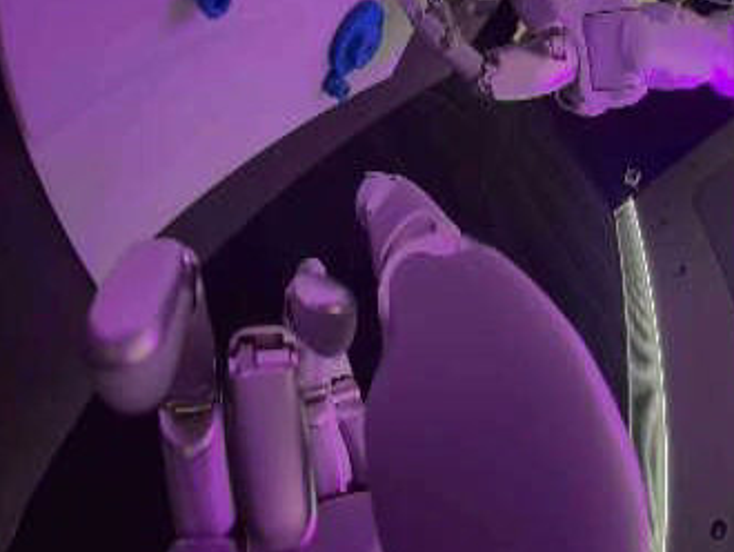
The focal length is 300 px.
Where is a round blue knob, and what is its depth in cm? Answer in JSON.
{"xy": [354, 34], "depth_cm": 20.1}
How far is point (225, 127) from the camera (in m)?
0.166
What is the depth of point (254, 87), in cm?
16.5
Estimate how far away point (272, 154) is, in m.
0.259
